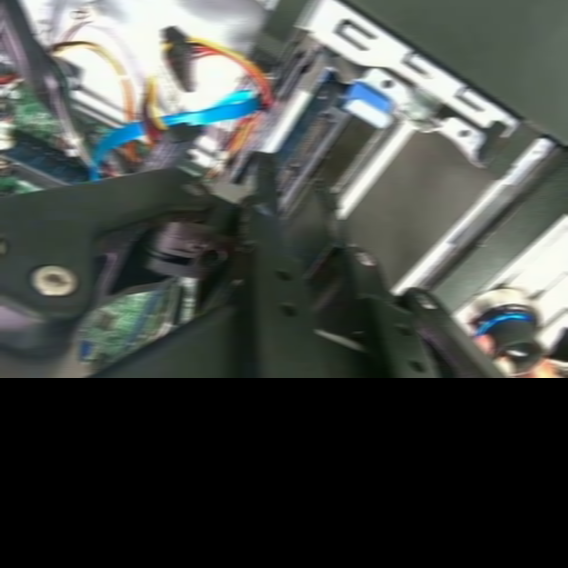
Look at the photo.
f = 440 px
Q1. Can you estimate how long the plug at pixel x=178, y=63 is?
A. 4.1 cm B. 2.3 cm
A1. B. 2.3 cm

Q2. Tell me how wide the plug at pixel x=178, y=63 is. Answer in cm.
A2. 1.2 cm

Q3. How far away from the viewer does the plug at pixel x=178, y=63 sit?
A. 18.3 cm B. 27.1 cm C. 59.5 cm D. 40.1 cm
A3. A. 18.3 cm

